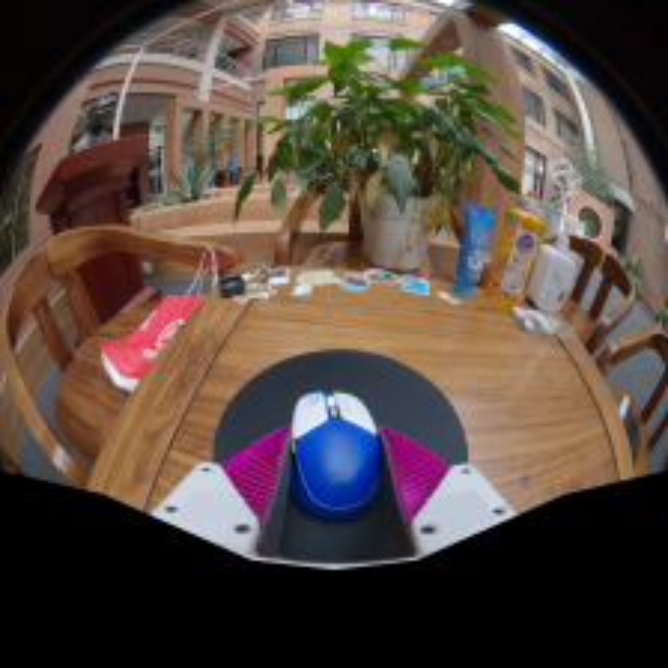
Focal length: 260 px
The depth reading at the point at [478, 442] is 8 inches.
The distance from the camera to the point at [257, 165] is 233 inches.
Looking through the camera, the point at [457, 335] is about 13 inches away.
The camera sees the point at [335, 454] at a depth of 6 inches.
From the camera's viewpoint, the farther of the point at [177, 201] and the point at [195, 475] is the point at [177, 201].
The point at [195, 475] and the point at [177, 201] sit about 120 inches from each other.
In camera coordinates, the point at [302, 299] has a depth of 15 inches.
